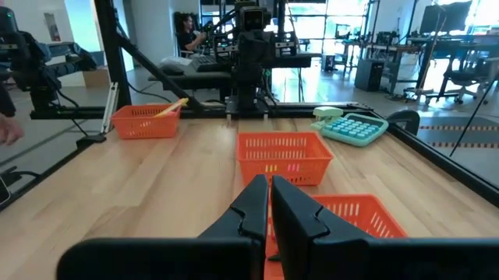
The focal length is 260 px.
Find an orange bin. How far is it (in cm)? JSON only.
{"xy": [137, 124], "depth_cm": 59.1}
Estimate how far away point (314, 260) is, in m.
0.058
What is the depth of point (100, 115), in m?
0.754
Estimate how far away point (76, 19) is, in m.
3.638
